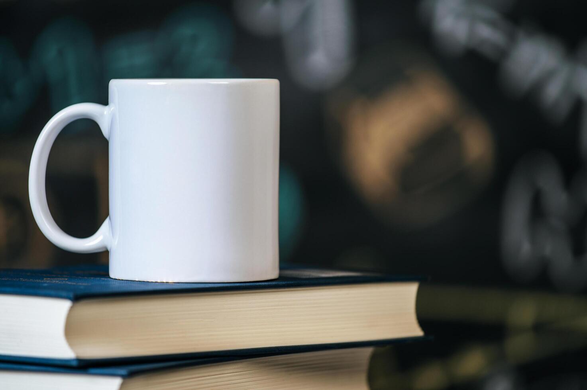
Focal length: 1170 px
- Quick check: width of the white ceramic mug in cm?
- 11.9 cm
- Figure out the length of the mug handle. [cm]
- 7.0 cm
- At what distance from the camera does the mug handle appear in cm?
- 58.4 cm
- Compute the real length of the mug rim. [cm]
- 8.1 cm
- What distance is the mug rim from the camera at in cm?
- 55.2 cm
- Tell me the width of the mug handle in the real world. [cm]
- 4.4 cm
